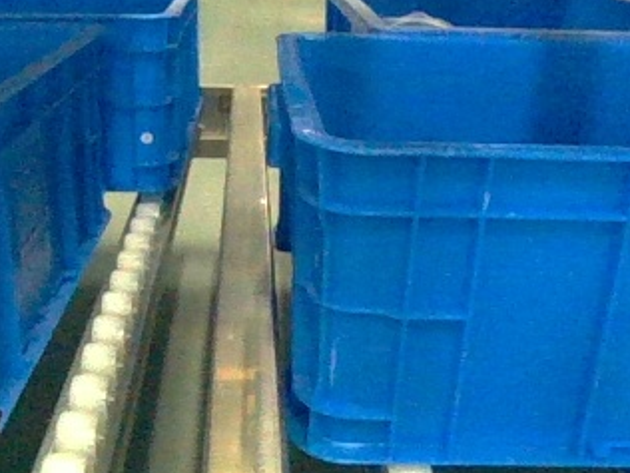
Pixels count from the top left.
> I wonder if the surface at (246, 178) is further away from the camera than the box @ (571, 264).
yes
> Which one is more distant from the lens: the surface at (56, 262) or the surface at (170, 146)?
the surface at (170, 146)
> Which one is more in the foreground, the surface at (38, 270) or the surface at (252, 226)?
the surface at (38, 270)
